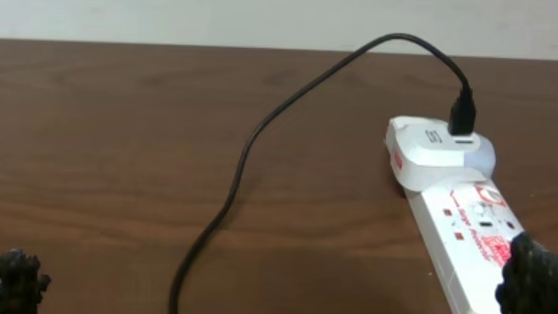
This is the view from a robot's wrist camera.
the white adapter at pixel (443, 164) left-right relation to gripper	right
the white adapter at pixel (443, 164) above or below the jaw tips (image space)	above
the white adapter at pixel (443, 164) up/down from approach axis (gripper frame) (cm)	9.5 down
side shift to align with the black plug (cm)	14.5 to the right
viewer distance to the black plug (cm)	33.6
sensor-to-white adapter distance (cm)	32.9
